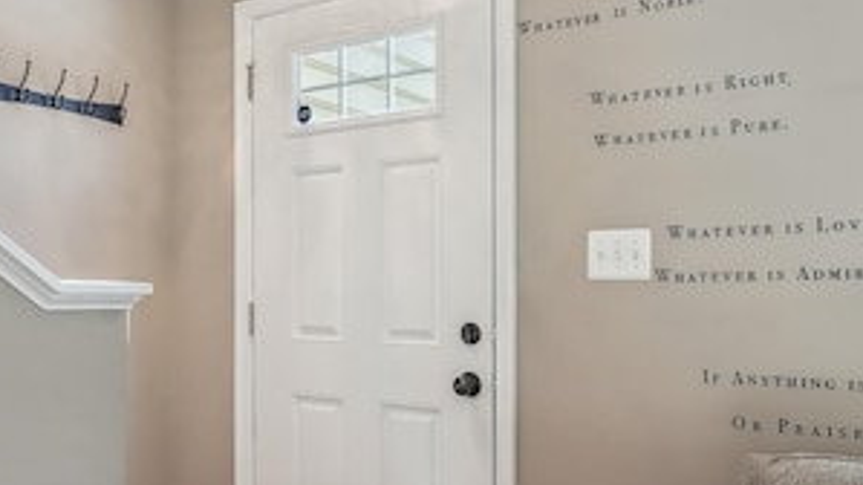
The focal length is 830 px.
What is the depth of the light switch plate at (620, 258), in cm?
212.3
